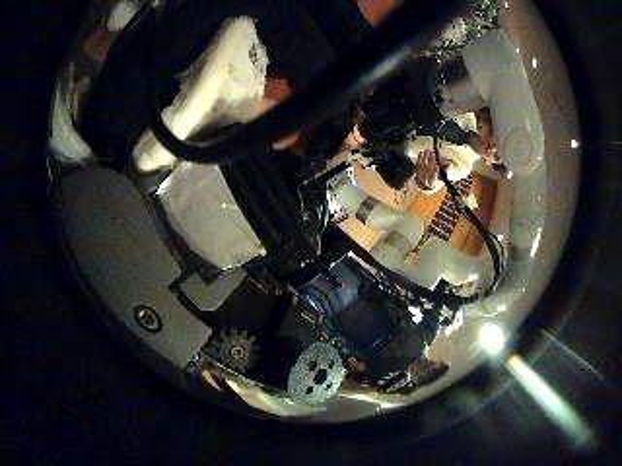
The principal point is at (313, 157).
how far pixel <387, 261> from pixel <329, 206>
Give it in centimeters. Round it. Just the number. 28
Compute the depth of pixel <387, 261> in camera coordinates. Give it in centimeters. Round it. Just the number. 28
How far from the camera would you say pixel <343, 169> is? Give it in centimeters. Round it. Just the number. 51
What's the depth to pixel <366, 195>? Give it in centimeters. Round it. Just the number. 45
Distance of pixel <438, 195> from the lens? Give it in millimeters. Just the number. 3910
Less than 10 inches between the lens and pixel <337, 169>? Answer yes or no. no
